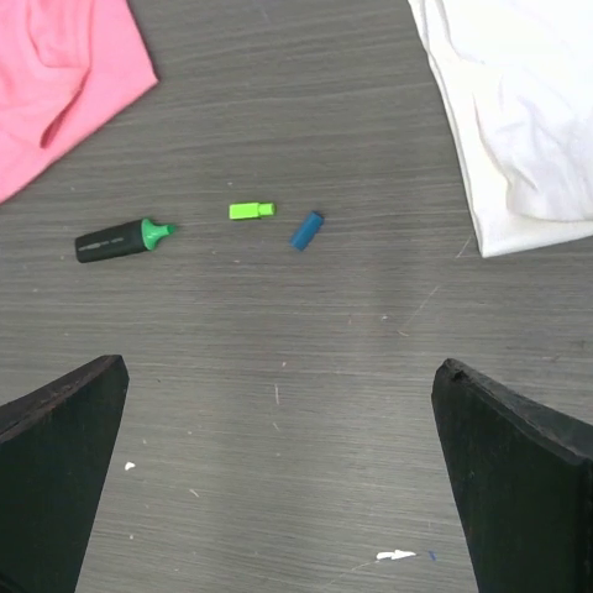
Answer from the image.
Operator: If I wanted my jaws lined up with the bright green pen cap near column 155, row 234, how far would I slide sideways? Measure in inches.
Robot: Should be 4.1 in left.
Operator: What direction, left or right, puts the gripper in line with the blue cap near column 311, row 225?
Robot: The blue cap near column 311, row 225? right.
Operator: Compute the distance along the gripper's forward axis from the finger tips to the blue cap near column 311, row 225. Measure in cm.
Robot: Estimated 22.7 cm.
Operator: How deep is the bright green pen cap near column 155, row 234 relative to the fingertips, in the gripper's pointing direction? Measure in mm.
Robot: Roughly 247 mm.
